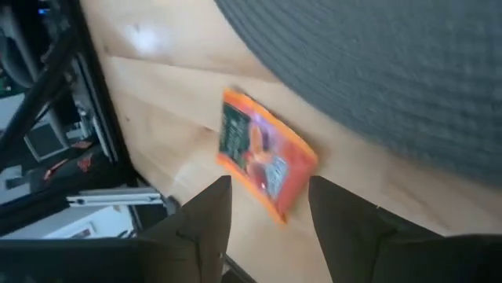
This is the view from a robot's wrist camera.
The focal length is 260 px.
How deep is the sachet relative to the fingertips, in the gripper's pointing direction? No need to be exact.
about 5 cm

